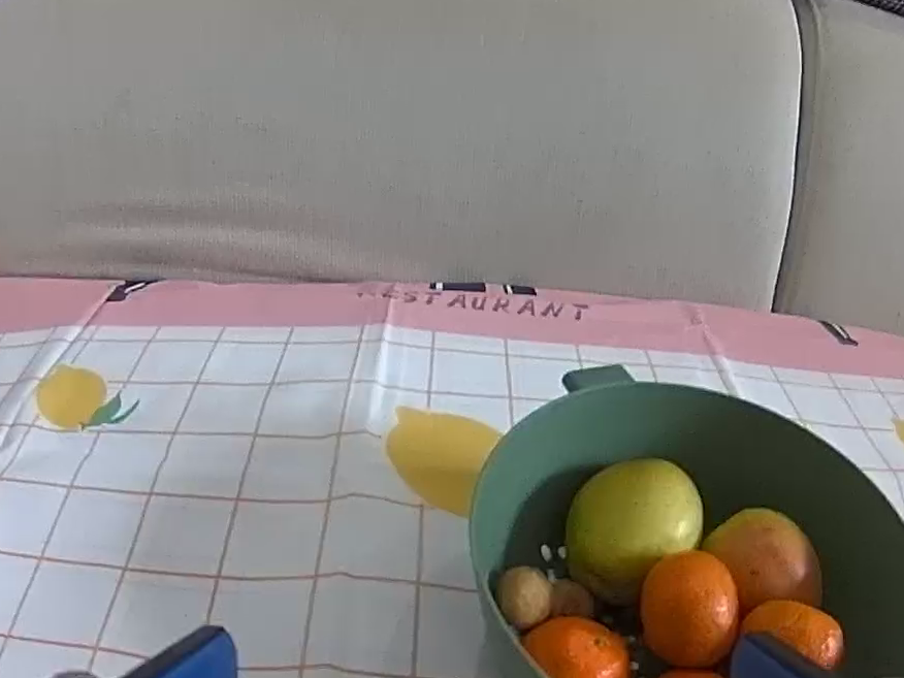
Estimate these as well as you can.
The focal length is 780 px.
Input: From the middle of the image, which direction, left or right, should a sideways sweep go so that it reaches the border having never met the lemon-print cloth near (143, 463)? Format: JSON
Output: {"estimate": "right"}
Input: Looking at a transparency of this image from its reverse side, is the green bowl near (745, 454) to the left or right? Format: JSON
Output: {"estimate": "left"}
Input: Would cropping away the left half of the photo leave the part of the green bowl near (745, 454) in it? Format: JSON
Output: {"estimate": "yes"}
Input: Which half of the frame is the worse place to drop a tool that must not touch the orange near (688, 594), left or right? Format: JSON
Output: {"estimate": "right"}
